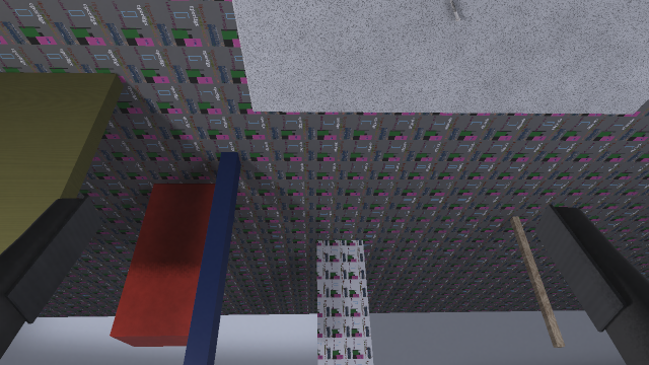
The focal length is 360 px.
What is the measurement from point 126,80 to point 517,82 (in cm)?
146.4

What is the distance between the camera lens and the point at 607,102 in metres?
0.514

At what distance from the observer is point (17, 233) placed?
103.4 cm

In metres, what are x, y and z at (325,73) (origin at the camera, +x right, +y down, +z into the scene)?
(0.001, -0.139, 0.462)

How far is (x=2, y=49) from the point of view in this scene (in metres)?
1.327

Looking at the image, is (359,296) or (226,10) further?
(359,296)

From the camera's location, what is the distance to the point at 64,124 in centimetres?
126.8

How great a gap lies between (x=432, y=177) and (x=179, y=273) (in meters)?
1.444

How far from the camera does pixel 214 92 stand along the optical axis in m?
1.519

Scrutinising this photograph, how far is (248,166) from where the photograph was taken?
1956 mm

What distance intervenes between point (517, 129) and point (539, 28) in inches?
59.01

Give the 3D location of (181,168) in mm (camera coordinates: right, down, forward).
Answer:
(-777, -74, 1960)

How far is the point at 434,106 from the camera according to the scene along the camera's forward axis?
0.515m

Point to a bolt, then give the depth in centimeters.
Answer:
(454,10), 39.1 centimeters

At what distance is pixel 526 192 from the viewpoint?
2228mm

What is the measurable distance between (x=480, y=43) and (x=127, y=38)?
1296mm

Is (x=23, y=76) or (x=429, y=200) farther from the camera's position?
(x=429, y=200)

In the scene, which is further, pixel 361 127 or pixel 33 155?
pixel 361 127
